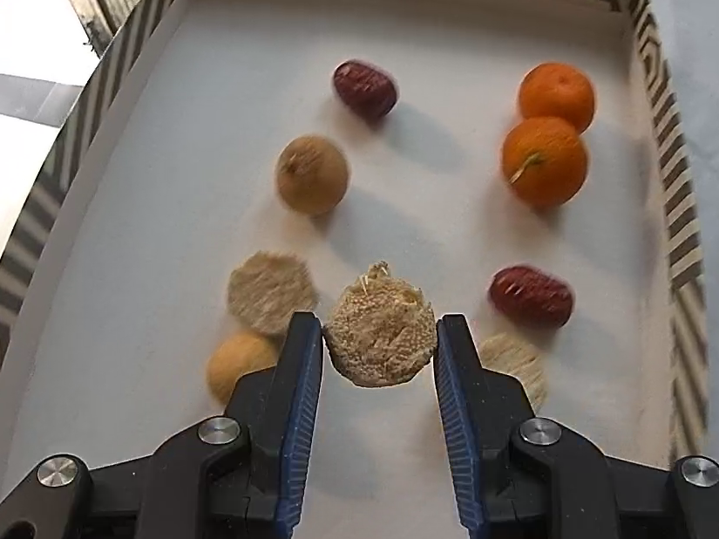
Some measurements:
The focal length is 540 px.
> With respect to the rough tan corn-cob slice @ [382, 334], what is the relative position of the brown longan @ [310, 174] along the camera's left/right, up/down and forward/back axes?
1. 0.023 meters left, 0.038 meters up, 0.060 meters forward
2. 0.023 meters right, 0.038 meters down, 0.060 meters forward
3. 0.023 meters left, 0.038 meters down, 0.060 meters forward
4. 0.023 meters right, 0.038 meters up, 0.060 meters forward
1.
> Moving the rough tan corn-cob slice toward the striped tray @ [666, 124]: up or down, as seen in the picture?
1. down
2. up
2.
> choose one, left or right: which side of the striped tray @ [666, 124] is the rough tan corn-cob slice on in the picture?
1. left
2. right
1.
> depth relative to the camera, the striped tray @ [666, 124] vs the rough tan corn-cob slice: farther or closer?
1. closer
2. farther
2.
> Would the brown longan turn out narrow enough for fingers spreading to 0.05 meters?
1. Yes
2. No
1.
